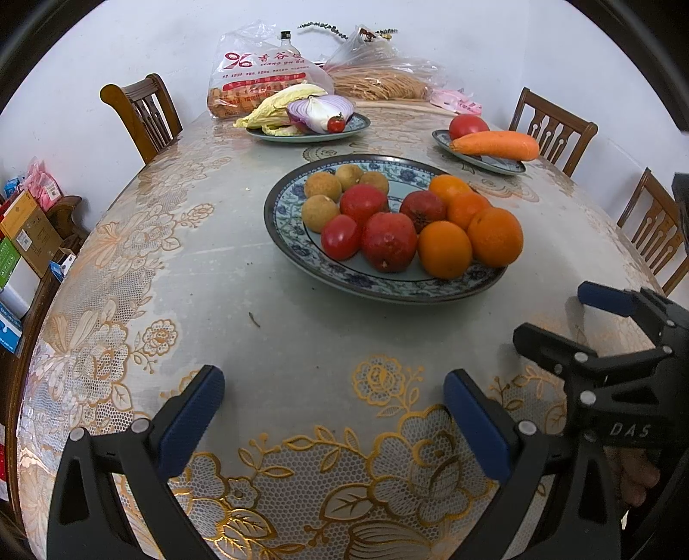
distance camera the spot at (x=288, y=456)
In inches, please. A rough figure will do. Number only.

4

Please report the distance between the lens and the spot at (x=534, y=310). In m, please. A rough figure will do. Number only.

0.14

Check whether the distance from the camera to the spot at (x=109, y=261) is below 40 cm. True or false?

true

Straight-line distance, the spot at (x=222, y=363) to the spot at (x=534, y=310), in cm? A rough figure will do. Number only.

19

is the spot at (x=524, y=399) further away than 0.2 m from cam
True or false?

false

